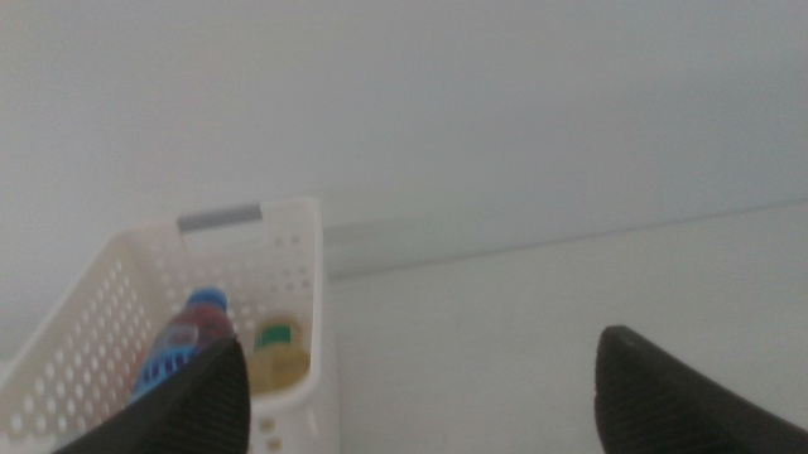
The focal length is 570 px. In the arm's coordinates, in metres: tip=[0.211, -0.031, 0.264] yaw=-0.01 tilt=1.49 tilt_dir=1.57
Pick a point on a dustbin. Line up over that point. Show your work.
Dustbin: at (297, 273)
Spot straight below the gripper: below the image
Gap right in the image ~ -0.123 m
Gap up in the image ~ 0.367 m
Image right, in the arm's axes = (cos(yaw), sin(yaw)) = (cos(-0.01), sin(-0.01)) = (1.000, -0.010)
Image up, in the arm's axes = (-sin(yaw), cos(yaw)) = (0.010, 1.000)
Move = gap right * image right + gap up * image up = -0.123 * (1.000, -0.010) + 0.367 * (0.010, 1.000) = (-0.119, 0.368) m
Target = tip + move = (0.211, -0.031) + (-0.119, 0.368) = (0.092, 0.337) m
Length of the move = sqrt((-0.119)**2 + 0.368**2) = 0.387 m
Already lined up (within 0.02 m)? 0.387 >= 0.02, so no
